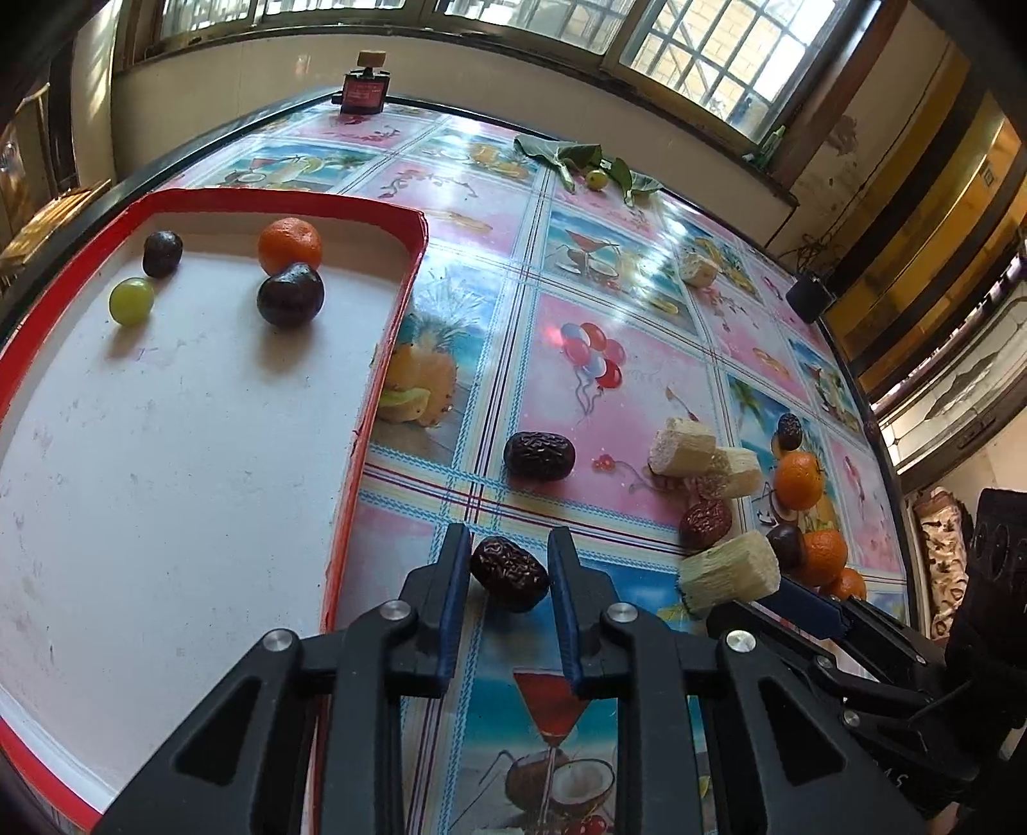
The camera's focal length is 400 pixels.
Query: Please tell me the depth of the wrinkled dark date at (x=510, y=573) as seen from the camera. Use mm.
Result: Estimated at 113 millimetres.
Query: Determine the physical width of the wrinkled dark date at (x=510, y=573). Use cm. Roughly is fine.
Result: Maybe 2 centimetres.
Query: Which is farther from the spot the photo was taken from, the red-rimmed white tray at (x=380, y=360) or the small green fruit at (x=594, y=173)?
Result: The small green fruit is further.
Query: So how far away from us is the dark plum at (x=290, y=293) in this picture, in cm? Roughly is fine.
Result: Somewhere near 13 centimetres.
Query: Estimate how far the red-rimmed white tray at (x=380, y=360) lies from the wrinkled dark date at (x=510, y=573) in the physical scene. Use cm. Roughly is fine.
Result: Straight line: 9 centimetres.
